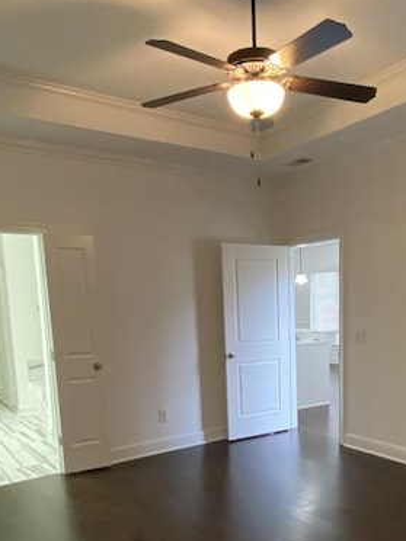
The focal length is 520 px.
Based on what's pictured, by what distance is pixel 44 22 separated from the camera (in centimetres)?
343

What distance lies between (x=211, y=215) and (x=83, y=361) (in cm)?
203

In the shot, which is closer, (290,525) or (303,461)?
(290,525)

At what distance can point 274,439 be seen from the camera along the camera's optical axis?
5365 millimetres

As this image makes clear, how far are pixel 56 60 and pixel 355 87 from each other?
2101mm

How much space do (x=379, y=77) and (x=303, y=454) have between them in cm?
326

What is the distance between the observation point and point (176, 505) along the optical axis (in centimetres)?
373

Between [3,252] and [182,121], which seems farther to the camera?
[3,252]

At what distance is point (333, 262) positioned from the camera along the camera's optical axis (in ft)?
36.6

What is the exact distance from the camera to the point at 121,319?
5.12 m

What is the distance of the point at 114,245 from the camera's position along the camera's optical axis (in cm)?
518

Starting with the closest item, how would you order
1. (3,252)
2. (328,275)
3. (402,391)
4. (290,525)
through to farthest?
(290,525) < (402,391) < (3,252) < (328,275)

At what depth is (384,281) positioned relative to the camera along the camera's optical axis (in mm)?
4725

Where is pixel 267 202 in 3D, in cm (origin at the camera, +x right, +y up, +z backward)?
(77, 70, -617)

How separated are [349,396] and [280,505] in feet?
5.78

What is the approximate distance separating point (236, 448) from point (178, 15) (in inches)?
147

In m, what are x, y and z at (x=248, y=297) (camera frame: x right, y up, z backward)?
(0.51, -0.33, -5.66)

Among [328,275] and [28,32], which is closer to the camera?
[28,32]

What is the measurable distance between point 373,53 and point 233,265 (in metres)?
2.49

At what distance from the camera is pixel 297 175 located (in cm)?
586

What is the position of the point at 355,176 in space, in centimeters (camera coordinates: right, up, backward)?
(149, 85, -512)

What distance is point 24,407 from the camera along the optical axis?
297 inches

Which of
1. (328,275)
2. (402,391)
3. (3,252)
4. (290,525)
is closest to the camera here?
(290,525)
